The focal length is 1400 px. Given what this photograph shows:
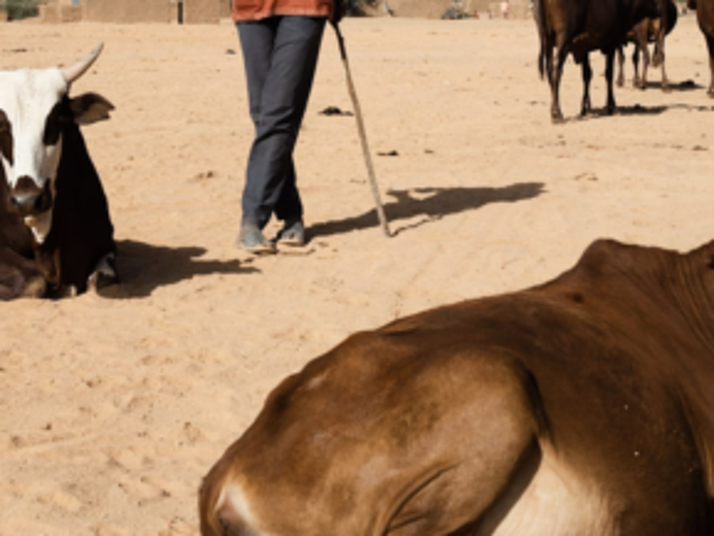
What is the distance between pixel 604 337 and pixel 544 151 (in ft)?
29.5

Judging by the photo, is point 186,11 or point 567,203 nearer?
point 567,203

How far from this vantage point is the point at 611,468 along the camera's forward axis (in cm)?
405

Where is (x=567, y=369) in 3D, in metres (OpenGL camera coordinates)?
(0.61, -0.29, -4.15)

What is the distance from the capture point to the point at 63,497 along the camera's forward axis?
4923mm

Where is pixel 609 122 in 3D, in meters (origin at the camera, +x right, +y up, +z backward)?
(2.85, 1.66, -15.94)

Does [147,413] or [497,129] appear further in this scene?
[497,129]

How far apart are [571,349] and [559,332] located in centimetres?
9

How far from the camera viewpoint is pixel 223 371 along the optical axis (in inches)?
251

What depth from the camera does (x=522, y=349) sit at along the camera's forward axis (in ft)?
13.6

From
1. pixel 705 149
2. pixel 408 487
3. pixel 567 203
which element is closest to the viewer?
pixel 408 487

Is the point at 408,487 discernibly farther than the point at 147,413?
No

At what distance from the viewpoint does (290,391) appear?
420 centimetres

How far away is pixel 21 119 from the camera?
24.5 ft

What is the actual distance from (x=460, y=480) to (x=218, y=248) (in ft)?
18.2

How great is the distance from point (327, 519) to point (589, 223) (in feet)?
19.4

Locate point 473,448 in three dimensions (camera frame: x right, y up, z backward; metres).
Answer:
(0.31, -0.48, -3.80)

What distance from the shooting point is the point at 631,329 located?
456 cm

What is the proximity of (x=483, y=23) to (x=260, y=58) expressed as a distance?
3779 centimetres

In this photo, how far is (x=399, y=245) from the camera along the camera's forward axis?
908 centimetres

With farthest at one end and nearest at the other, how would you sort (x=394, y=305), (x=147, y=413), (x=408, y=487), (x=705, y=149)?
(x=705, y=149), (x=394, y=305), (x=147, y=413), (x=408, y=487)

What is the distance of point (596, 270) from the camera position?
491 centimetres

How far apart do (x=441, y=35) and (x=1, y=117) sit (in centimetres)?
3013
